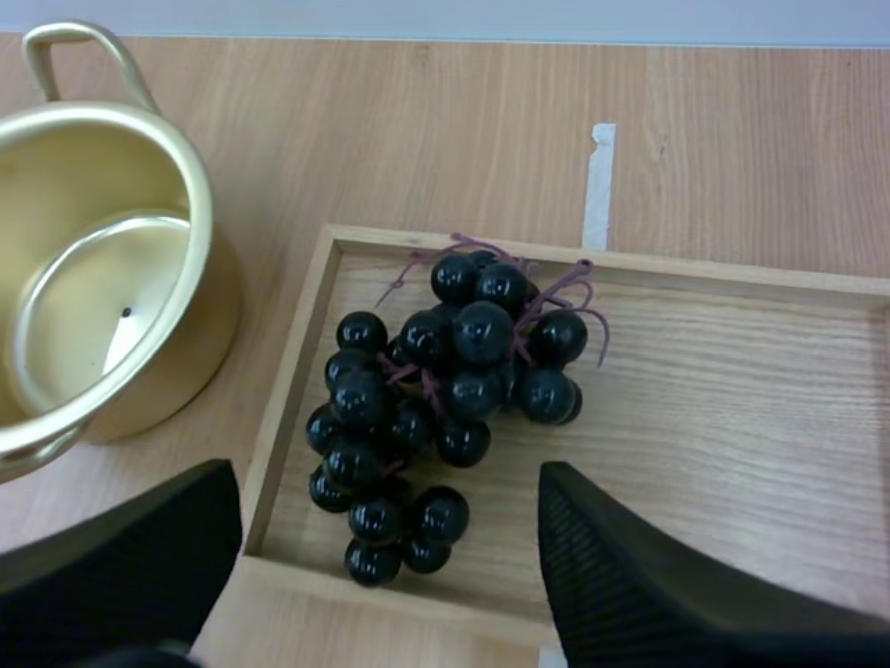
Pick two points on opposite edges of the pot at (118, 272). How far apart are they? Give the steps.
Real size ≈ 17.6 cm
Edges: (119, 42), (119, 437)
Size in the image = 437 - 42 = 395 px
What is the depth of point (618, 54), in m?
0.30
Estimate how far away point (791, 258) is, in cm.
24.7
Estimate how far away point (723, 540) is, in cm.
20.4
